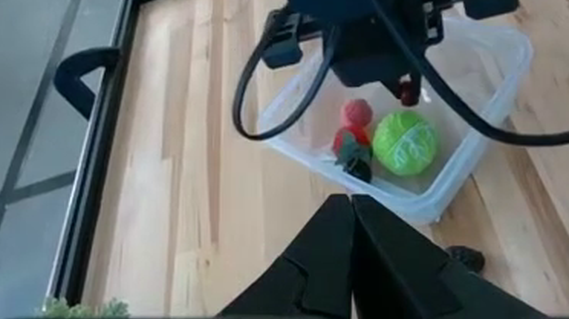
how far the spot at (40, 60) from the spot at (175, 226)
In centimetres, please. A rough figure will do. 262 cm
Report the point-to-point distance between the spot at (201, 67) and the spot at (37, 25). In centimetres, please. A rough figure will do. 282 cm
Length of the straight line joining the spot at (477, 199) and the spot at (217, 63), in centimetres? A rough figure will do. 34 cm
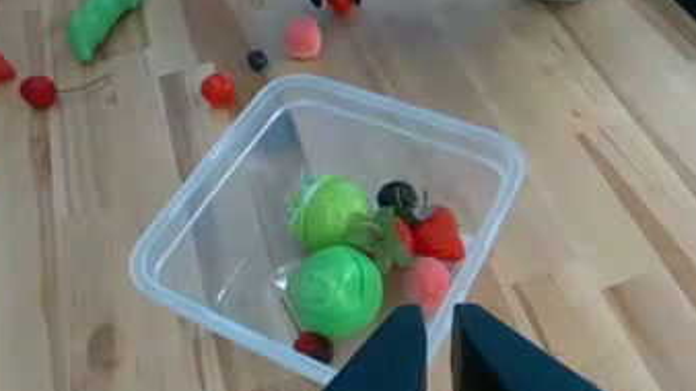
how far the spot at (441, 322) from the spot at (103, 330)
In centimetres, please. A rough figure will do. 21 cm
Report the point-to-point distance between the spot at (9, 320) and the spot at (314, 342). In centimetres, please. A rough figure will do. 20 cm
Length of the straight line joining the spot at (614, 77) and the spot at (429, 270), in centimetres? A rough figure will do. 22 cm
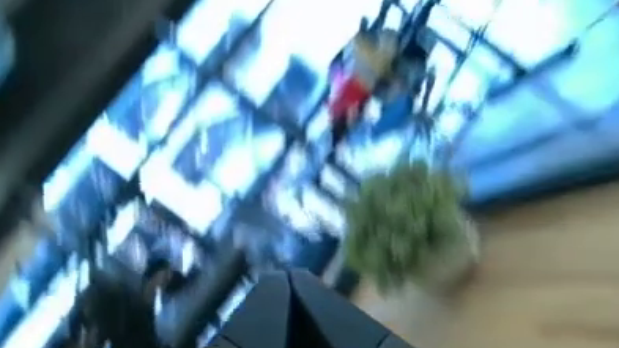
how far the spot at (566, 194) from the spot at (484, 19)
In centimetres, please. A rough figure will do. 302 cm
Report the point-to-point distance between the spot at (509, 249) and the spot at (352, 279). In centimetres, please. A rough figure will do. 35 cm
Length of the straight line joining the spot at (328, 5) and the spot at (536, 3), in centimetres? A rough figure will do. 116 cm
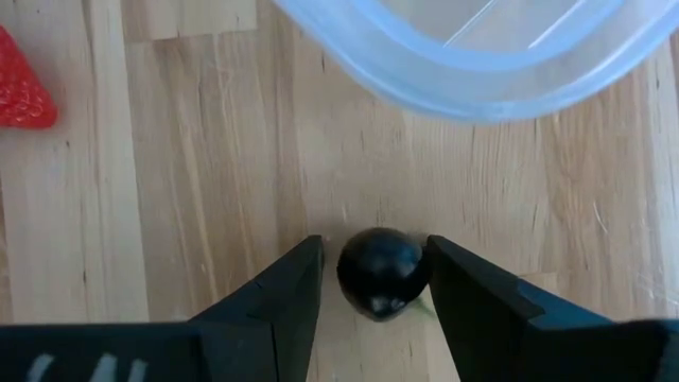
how far the spot at (44, 102) from the spot at (243, 178)
In centimetres, please. A rough figure will do. 6 cm
Report the point-to-point distance between the spot at (314, 55) and the spot at (167, 196). In centimetres, please. A rough figure will do. 6 cm
Length of the straight line joining the spot at (543, 83) and the spot at (15, 211), in centimetres? A rough figure will do. 17 cm
